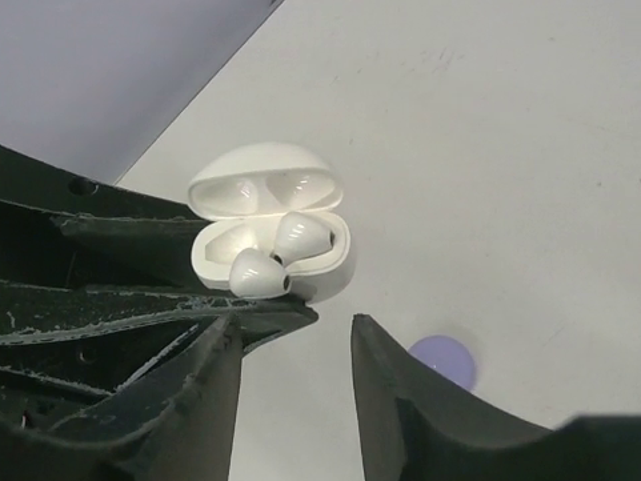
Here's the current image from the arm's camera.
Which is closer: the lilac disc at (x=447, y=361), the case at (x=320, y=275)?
Pretty sure it's the case.

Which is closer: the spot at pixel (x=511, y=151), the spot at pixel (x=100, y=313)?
Pretty sure it's the spot at pixel (x=100, y=313).

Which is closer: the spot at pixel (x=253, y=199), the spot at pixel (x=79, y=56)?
Pretty sure it's the spot at pixel (x=253, y=199).

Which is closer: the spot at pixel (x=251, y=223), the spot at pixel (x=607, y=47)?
Pretty sure it's the spot at pixel (x=251, y=223).

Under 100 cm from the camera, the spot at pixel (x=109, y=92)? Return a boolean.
true

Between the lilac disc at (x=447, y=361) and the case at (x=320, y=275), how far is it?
Roughly 23.2 cm in a straight line.

